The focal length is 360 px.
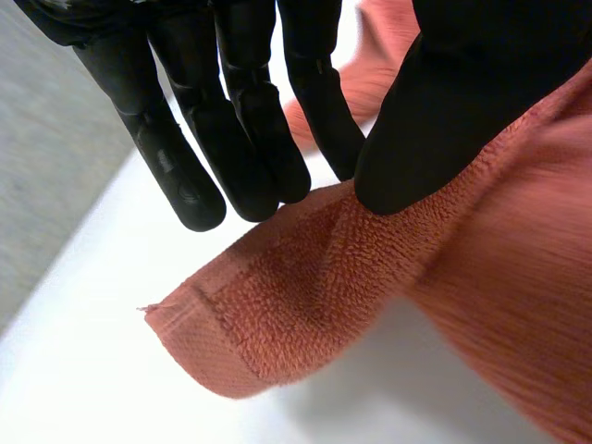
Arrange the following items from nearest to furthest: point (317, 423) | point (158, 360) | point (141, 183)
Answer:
point (317, 423), point (158, 360), point (141, 183)

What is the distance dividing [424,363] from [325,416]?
0.05m

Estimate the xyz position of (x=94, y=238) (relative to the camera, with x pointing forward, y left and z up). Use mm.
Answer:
(507, 284, -18)

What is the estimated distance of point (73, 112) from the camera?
0.56 meters

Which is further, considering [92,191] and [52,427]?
[92,191]

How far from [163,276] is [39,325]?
0.27m

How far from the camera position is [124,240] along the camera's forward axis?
1.412 ft

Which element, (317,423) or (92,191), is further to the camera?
(92,191)

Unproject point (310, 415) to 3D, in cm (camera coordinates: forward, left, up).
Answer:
(16.6, -0.6, -8.8)

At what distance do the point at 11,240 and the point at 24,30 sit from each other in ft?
0.99

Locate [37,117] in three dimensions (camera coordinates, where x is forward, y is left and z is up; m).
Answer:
(0.531, 0.383, 0.158)

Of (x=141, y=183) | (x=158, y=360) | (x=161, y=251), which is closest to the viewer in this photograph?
(x=158, y=360)

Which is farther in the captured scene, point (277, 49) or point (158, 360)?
point (277, 49)

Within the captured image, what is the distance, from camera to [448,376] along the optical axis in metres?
0.14

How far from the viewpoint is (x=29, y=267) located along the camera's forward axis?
1.828ft

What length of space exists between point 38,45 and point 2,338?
435 millimetres

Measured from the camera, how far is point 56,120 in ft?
1.80

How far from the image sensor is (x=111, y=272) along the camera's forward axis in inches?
15.86

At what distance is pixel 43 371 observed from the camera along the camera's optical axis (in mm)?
378

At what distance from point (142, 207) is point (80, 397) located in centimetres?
22.2

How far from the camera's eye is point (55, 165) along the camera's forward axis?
1.826 feet

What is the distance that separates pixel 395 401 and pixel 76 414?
0.904 feet

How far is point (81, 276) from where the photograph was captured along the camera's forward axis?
457 mm
